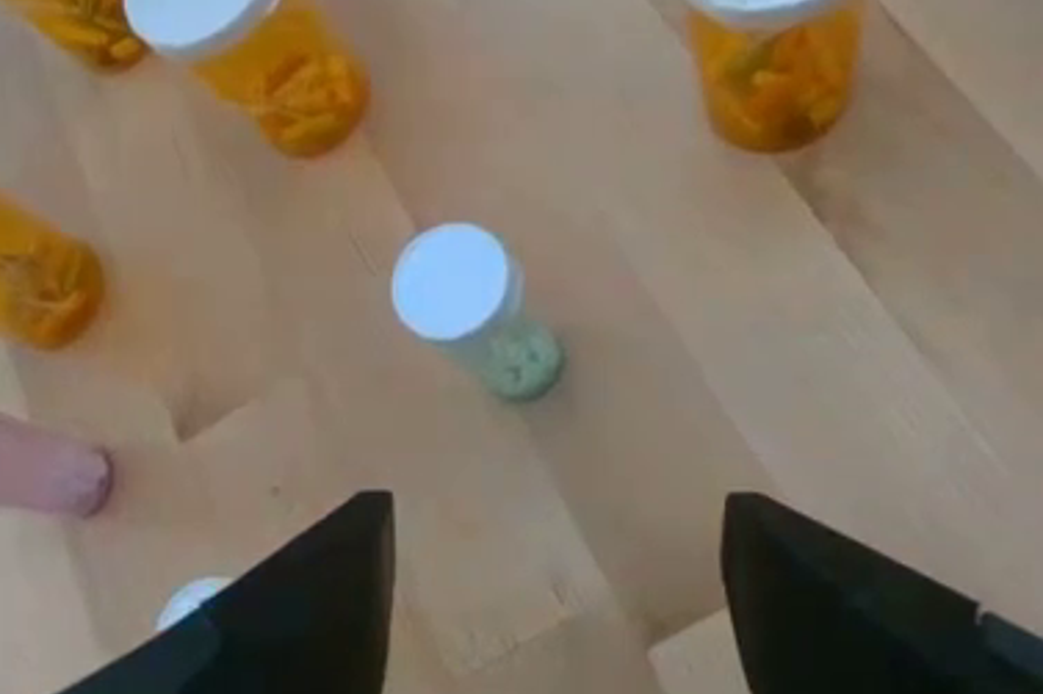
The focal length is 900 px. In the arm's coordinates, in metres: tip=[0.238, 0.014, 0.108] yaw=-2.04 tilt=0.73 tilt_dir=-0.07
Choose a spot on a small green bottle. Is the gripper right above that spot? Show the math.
Small green bottle: at (468, 308)
Going straight down, the gripper lands at: (685, 585)
Error right in the image ≈ -0.033 m
Error up in the image ≈ 0.053 m
Image right, in the arm's axes = (cos(yaw), sin(yaw)) = (cos(-2.04), sin(-2.04)) = (-0.452, -0.892)
Image up, in the arm's axes = (-sin(yaw), cos(yaw)) = (0.892, -0.452)
Move = error right × image right + error up × image up = -0.033 × (-0.452, -0.892) + 0.053 × (0.892, -0.452) = (0.062, 0.005) m
New position = tip + move = (0.238, 0.014) + (0.062, 0.005) = (0.300, 0.019) m
Length of the move = √(0.062² + 0.005²) = 0.062 m
Lined up (within 0.02 m)? 0.062 ≥ 0.02, so no
